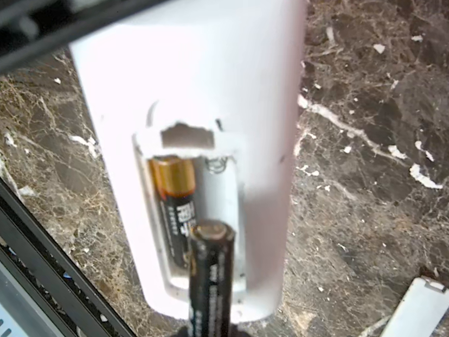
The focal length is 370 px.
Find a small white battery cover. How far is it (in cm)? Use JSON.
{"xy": [423, 306], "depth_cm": 23.3}
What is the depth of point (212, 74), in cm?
7.1
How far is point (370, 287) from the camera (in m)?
0.25
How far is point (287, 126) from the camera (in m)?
0.08
